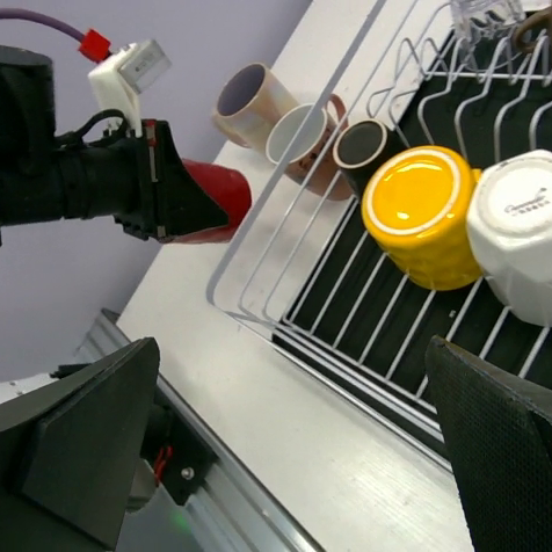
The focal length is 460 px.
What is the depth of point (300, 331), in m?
0.44
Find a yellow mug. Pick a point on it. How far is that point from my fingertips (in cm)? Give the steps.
Where the fingertips would meet: pixel (289, 336), depth ~ 14.9 cm
Yellow mug: pixel (423, 210), depth ~ 31.0 cm
Forward = object depth - fingertip depth = 31.0 - 14.9 = 16.1 cm
Right of the fingertips ~ 9.0 cm
Down from the fingertips ~ -6.6 cm
Distance = sqrt(forward**2 + right**2 + down**2) = sqrt(16.1**2 + 9.0**2 + (-6.6)**2) = 19.6 cm
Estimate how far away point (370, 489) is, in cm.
39.5
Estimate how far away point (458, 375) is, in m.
0.12
